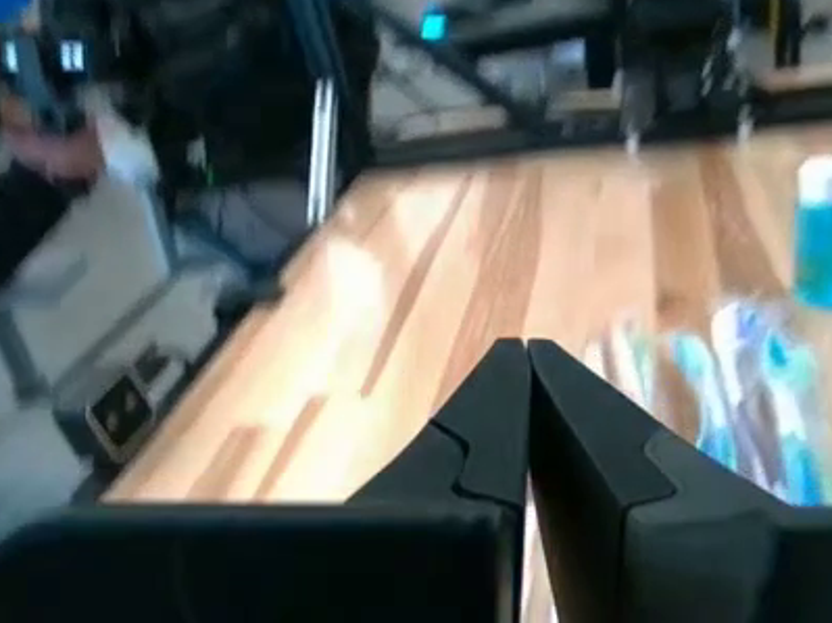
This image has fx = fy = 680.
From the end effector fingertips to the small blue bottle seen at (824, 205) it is 34.8 centimeters.
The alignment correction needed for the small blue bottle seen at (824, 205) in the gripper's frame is 19.9 centimeters right and 5.7 centimeters down.
